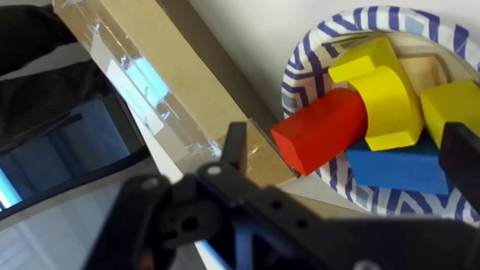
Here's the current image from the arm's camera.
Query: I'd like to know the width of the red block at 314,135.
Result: Approximately 0.037 m
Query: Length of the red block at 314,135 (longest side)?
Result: Approximately 0.062 m
